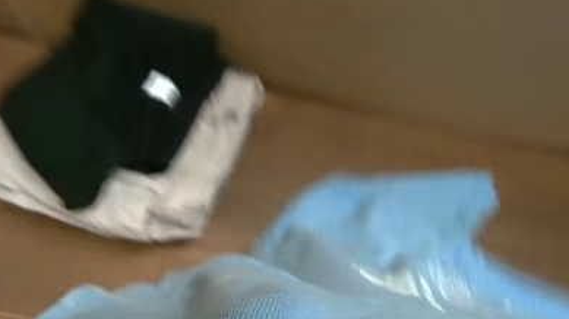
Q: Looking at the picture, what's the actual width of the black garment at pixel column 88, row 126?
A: 6.7 inches
